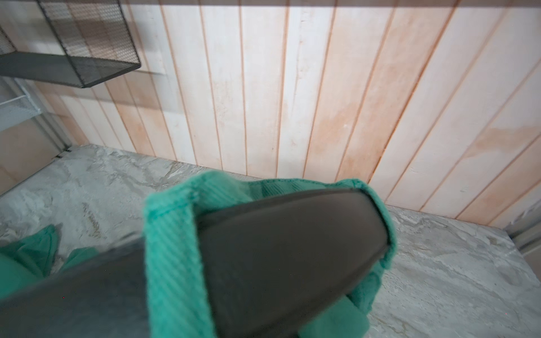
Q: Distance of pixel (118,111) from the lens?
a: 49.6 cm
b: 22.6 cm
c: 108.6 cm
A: a
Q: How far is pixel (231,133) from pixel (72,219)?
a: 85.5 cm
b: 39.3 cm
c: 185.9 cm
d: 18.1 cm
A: b
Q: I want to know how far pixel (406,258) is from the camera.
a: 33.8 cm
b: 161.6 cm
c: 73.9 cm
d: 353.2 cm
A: a
